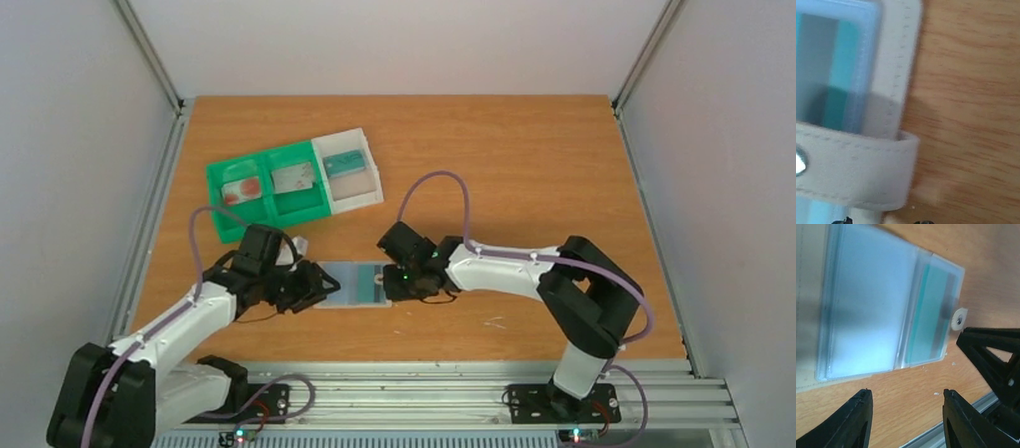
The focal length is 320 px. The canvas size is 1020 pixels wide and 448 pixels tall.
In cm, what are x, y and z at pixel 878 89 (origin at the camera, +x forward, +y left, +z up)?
(9.7, 0.9, 0.7)

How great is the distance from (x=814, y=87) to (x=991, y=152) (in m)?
0.058

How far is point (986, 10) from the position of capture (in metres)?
0.093

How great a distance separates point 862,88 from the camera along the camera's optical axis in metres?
0.097

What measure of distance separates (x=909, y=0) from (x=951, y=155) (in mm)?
48

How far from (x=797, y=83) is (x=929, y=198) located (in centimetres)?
5.6

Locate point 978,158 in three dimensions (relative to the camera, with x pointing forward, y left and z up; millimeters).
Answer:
(100, -21, -14)

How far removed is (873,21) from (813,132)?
3.7 cm

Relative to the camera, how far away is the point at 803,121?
0.333 ft

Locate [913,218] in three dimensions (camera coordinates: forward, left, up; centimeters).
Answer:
(10.7, -0.2, -3.6)

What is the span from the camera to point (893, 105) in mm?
99

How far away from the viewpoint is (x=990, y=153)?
0.324 ft

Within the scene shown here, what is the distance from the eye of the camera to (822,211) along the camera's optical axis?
10.6 centimetres

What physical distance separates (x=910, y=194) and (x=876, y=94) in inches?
1.38

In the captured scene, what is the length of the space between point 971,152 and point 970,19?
1.54 inches

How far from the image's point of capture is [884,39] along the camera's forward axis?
0.314ft

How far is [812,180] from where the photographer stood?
0.088m

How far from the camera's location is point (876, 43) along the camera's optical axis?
9.6 cm
